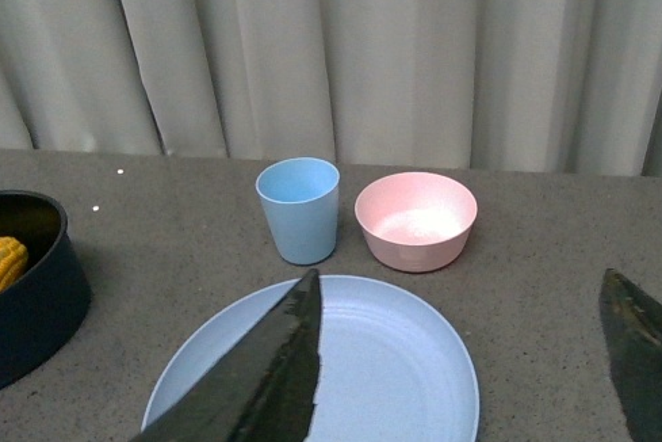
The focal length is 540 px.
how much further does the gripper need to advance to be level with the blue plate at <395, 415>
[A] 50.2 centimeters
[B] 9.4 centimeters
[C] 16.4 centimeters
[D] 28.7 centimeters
[C]
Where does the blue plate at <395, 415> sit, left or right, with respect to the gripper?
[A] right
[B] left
[B]
